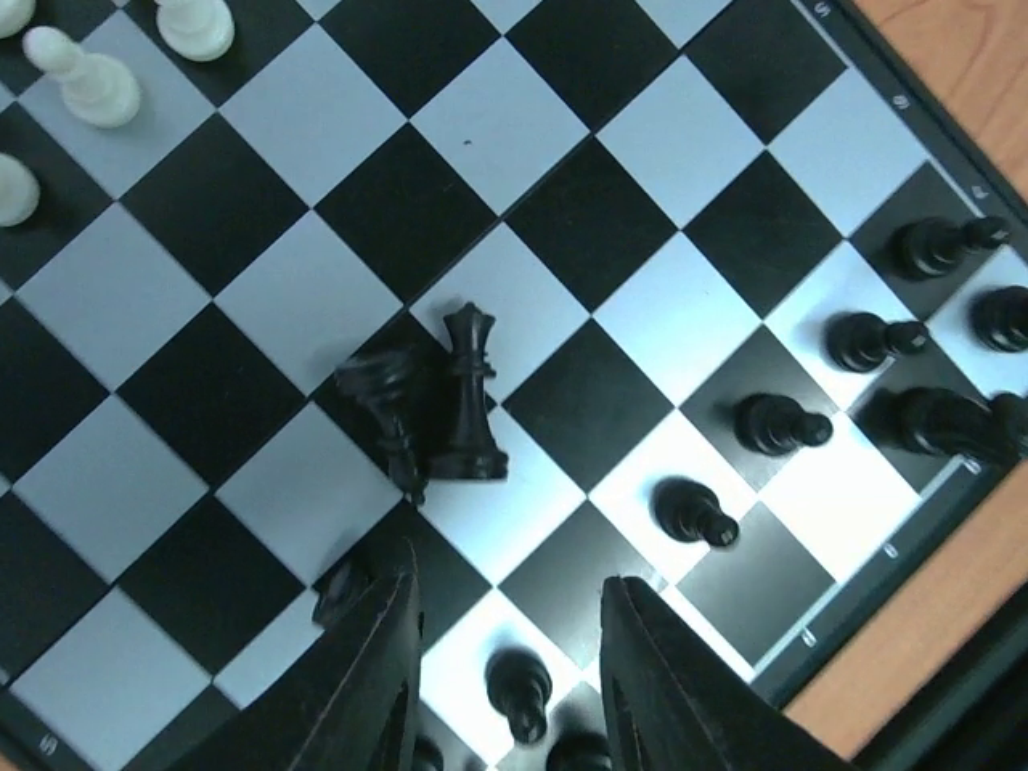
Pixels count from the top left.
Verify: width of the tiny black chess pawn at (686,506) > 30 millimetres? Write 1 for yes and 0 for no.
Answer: 0
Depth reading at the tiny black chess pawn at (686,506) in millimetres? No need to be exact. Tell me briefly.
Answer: Roughly 149 millimetres from the viewpoint.
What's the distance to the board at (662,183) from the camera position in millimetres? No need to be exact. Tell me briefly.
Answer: The depth is 156 millimetres.
